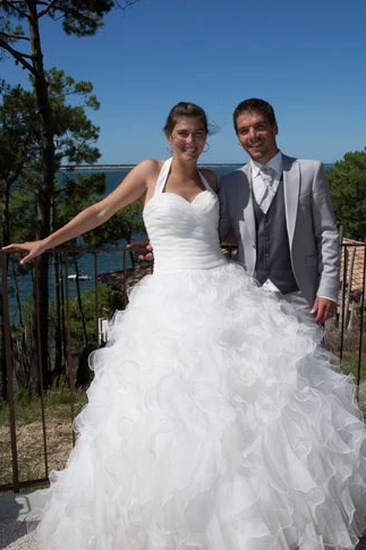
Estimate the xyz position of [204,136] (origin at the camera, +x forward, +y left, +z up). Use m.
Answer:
(2.63, -0.10, 0.66)

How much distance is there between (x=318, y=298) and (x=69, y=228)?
1264 mm

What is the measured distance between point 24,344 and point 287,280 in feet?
34.6

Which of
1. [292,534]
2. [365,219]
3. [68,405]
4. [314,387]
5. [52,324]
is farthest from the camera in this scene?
[365,219]

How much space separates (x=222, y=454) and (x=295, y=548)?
0.46m

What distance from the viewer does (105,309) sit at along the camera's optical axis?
71.0ft

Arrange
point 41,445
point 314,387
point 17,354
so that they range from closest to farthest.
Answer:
point 314,387 < point 41,445 < point 17,354

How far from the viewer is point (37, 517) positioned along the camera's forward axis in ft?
8.52

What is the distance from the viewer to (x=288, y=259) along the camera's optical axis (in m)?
2.67

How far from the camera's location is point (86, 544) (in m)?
1.98

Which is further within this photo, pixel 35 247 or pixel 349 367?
pixel 349 367

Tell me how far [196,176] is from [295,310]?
823 millimetres

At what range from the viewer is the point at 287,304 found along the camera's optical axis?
261 centimetres

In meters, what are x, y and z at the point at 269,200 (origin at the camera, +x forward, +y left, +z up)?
(2.63, -0.42, 0.36)

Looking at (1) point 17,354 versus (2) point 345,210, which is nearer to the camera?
(1) point 17,354

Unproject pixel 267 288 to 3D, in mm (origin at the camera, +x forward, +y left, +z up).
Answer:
(2632, -414, -66)

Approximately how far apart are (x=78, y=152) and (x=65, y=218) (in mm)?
2243

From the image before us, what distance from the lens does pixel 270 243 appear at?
265 cm

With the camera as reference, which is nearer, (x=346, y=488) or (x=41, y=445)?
(x=346, y=488)

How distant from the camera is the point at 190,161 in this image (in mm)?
2614

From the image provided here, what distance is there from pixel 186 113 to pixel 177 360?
1.18m

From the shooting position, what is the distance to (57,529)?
2086 millimetres

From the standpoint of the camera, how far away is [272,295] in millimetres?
2579
